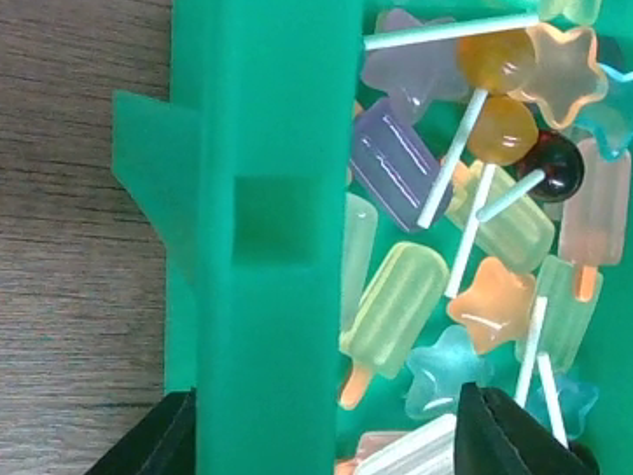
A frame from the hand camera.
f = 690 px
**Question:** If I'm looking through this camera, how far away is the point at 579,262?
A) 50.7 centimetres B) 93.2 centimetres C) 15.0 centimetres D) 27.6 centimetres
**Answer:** C) 15.0 centimetres

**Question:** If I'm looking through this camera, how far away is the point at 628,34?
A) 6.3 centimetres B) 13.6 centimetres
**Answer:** B) 13.6 centimetres

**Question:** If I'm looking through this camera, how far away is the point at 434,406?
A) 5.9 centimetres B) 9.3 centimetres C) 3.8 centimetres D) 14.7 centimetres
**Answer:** D) 14.7 centimetres

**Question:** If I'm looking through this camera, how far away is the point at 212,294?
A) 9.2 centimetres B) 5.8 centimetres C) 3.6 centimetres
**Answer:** B) 5.8 centimetres

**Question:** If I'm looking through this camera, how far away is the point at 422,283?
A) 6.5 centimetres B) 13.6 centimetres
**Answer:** B) 13.6 centimetres

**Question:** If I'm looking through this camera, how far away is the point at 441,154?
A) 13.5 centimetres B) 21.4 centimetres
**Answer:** A) 13.5 centimetres

